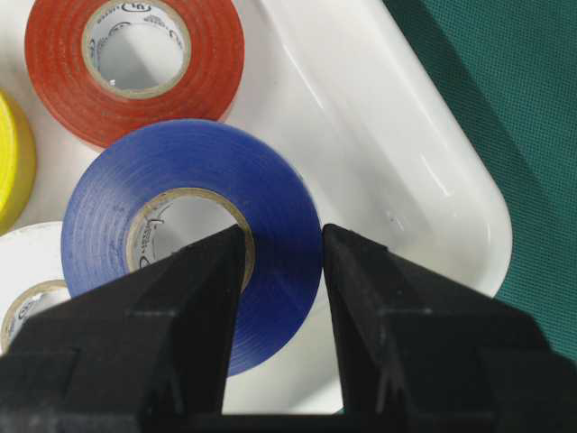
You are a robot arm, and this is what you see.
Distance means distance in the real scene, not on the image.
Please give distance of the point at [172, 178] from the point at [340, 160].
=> Looks like 9.8 cm.
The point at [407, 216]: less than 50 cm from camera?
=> yes
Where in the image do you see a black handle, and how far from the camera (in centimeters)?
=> I don't see any black handle in this image.
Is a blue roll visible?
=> yes
